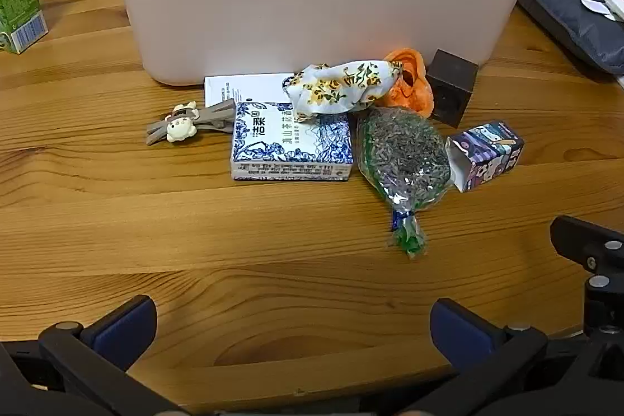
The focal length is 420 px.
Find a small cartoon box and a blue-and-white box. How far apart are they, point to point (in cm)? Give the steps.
Small cartoon box: pixel (484, 153), depth ~ 22.1 cm
Blue-and-white box: pixel (291, 148), depth ~ 21.5 cm
Difference across the image ~ 11.1 cm
Depth difference = 22.1 - 21.5 = 0.6 cm
Total distance = sqrt(difference across the image**2 + depth difference**2) = sqrt(11.1**2 + 0.6**2) = 11.1 cm
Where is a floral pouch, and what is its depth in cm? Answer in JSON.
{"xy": [339, 89], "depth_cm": 20.8}
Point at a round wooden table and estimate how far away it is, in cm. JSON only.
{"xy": [70, 226], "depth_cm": 20.5}
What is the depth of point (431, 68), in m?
0.256
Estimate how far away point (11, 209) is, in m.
0.210
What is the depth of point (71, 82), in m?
0.282
